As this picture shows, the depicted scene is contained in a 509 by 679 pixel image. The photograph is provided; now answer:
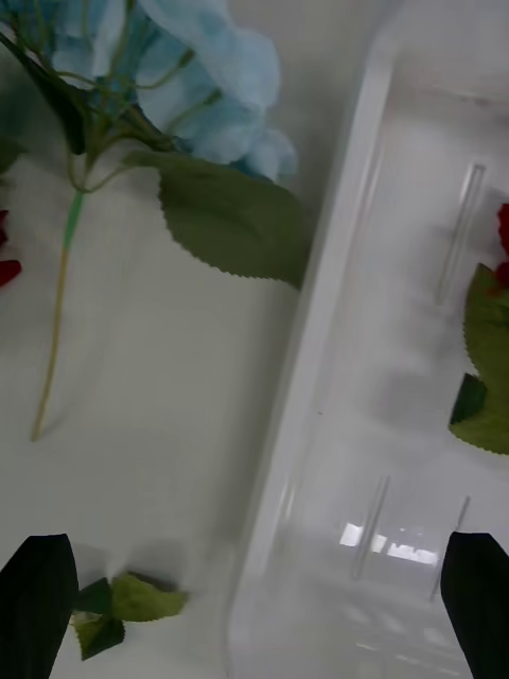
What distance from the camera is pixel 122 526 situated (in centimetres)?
28.7

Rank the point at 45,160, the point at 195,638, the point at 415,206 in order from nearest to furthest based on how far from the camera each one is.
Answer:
the point at 415,206 → the point at 45,160 → the point at 195,638

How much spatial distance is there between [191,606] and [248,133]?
0.303 metres

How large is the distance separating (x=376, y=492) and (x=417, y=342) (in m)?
0.094

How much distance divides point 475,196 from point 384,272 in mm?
60

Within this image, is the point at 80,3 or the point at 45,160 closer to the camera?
the point at 80,3

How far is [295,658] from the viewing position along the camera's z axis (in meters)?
0.242

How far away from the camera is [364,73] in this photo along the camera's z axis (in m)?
0.188

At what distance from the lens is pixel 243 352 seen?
0.845 feet

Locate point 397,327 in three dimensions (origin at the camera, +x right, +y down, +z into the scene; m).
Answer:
(0.083, -0.008, 0.234)

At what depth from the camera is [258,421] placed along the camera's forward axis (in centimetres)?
26.3

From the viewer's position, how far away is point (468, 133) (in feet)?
0.704

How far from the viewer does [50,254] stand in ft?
0.859

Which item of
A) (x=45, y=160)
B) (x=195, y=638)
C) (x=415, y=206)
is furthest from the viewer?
(x=195, y=638)

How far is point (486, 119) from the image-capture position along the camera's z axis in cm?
21.2

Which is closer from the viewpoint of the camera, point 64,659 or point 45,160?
point 45,160

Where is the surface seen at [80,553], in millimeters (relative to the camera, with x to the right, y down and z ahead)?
(-121, 152, 295)

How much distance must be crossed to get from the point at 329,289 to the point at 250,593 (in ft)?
0.582

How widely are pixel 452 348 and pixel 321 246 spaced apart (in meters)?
0.098

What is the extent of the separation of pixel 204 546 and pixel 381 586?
0.384 feet

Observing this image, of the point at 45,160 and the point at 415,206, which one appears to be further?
the point at 45,160

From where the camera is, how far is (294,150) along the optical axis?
233 millimetres

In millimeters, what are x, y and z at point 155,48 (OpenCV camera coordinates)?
(-41, -129, 181)
